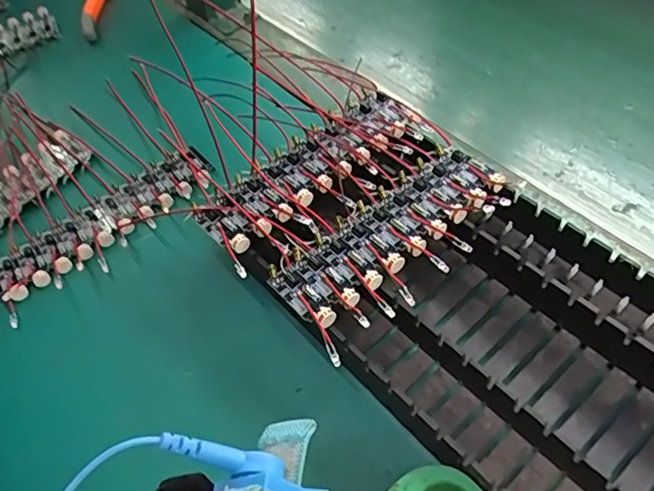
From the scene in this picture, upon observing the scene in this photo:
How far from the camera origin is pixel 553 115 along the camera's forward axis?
0.403 meters

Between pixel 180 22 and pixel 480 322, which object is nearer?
pixel 480 322

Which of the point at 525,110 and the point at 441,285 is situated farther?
the point at 525,110

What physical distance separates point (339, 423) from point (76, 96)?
38.4 cm

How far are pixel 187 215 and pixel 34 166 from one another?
0.584 feet

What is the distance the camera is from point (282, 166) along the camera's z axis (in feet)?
1.122

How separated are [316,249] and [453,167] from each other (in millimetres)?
94

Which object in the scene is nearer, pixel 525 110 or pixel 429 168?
pixel 429 168

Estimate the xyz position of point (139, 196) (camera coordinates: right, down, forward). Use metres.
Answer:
(-0.134, -0.035, 0.399)

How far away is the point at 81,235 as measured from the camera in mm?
389

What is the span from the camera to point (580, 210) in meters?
0.351

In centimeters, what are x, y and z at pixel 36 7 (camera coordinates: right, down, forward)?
(-26.6, -21.8, 51.2)

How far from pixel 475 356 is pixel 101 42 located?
435 mm

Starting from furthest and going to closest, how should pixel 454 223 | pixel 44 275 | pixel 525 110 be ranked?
pixel 525 110, pixel 44 275, pixel 454 223

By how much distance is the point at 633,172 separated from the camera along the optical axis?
0.370m

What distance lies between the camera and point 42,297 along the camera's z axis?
372 mm

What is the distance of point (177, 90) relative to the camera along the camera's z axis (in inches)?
16.39

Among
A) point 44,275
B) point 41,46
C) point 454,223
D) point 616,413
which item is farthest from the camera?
point 41,46

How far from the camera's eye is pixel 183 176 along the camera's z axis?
0.398 m

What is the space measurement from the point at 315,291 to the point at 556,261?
0.141 meters

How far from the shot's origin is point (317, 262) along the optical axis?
0.974ft

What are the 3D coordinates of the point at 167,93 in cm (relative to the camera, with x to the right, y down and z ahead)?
(-11.7, -11.1, 41.0)

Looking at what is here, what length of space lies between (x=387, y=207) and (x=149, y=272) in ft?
0.522
